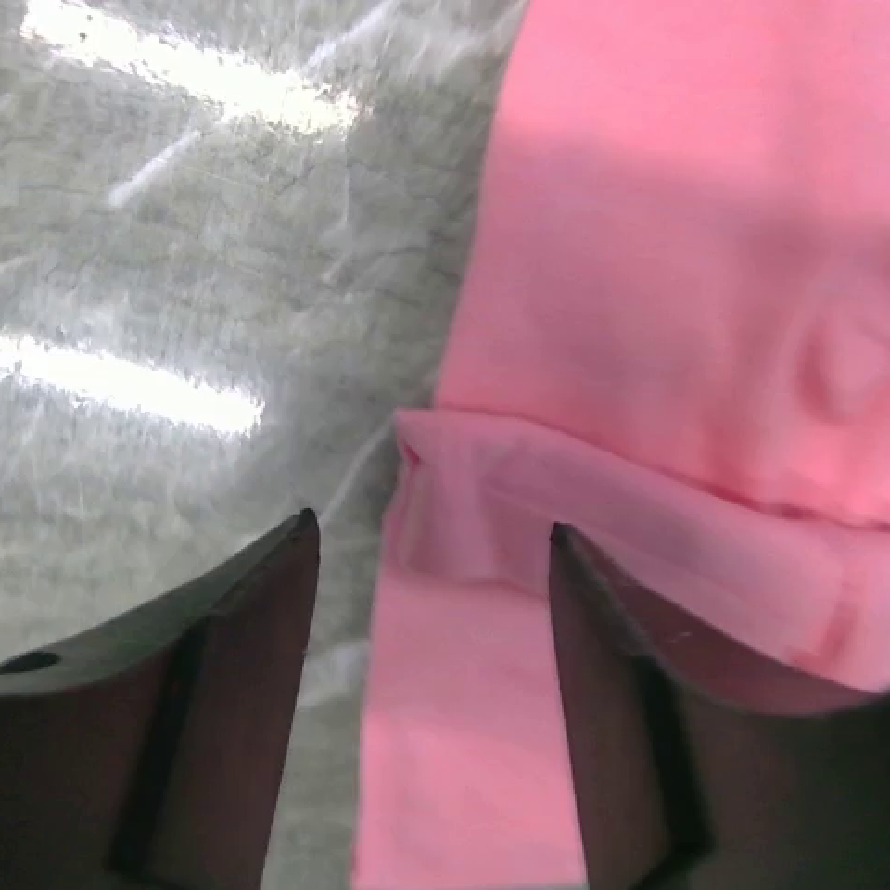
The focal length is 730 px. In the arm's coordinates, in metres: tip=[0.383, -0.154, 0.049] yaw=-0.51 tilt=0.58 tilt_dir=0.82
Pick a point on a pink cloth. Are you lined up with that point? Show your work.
Pink cloth: pixel (753, 351)
Spot straight below the gripper: (421, 490)
Gap right in the image: about 0.083 m
Gap up in the image: about 0.032 m
Image right, in the arm's axes = (cos(yaw), sin(yaw)) = (cos(-0.51), sin(-0.51)) = (0.873, -0.488)
Image up, in the arm's axes = (-sin(yaw), cos(yaw)) = (0.488, 0.873)
Move = gap right * image right + gap up * image up = 0.083 * (0.873, -0.488) + 0.032 * (0.488, 0.873) = (0.088, -0.013) m
Goal = tip + move = (0.383, -0.154) + (0.088, -0.013) = (0.471, -0.167) m
Distance to move = sqrt(0.088^2 + (-0.013)^2) = 0.089 m
Lined up (within 0.02 m)? 0.089 >= 0.02, so no
